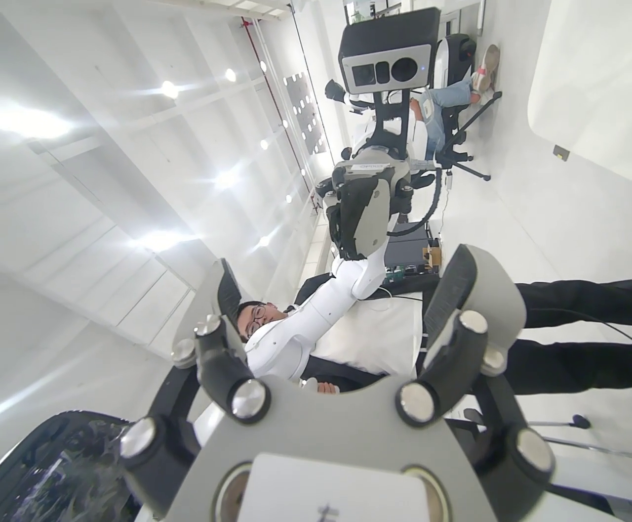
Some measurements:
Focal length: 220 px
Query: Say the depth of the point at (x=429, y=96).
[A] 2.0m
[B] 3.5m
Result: [A]
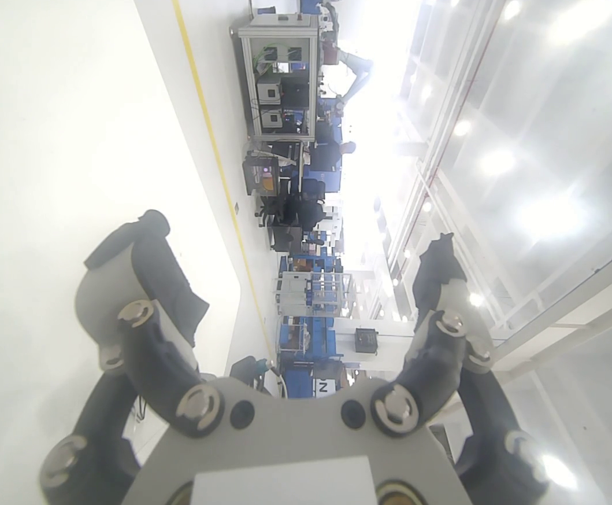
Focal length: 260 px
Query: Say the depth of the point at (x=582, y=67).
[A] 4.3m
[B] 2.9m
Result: [B]
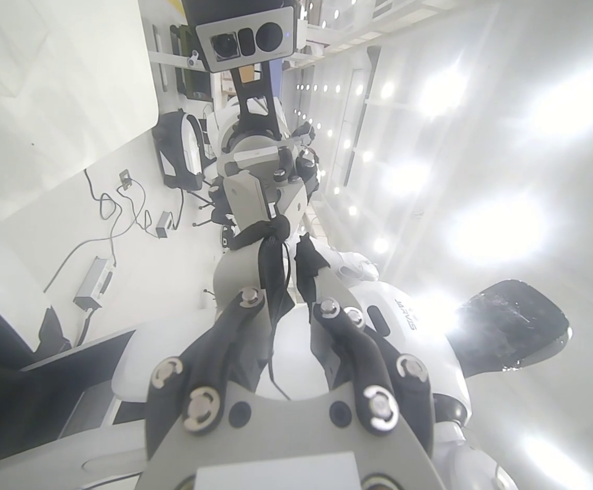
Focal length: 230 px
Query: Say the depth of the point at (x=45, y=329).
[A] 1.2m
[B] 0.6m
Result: [B]
